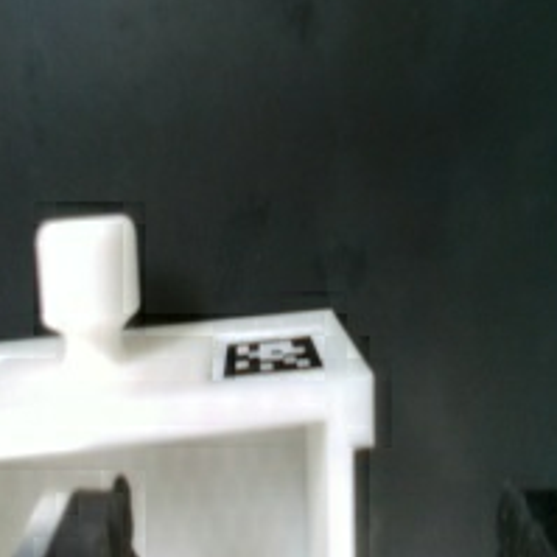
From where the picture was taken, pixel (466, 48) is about 4.6 inches away.
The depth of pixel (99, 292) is 3.4 inches.
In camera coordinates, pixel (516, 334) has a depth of 5.0 inches.
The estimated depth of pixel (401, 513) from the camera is 5.1 inches.
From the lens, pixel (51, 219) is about 4.5 inches away.
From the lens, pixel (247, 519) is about 4.9 inches away.
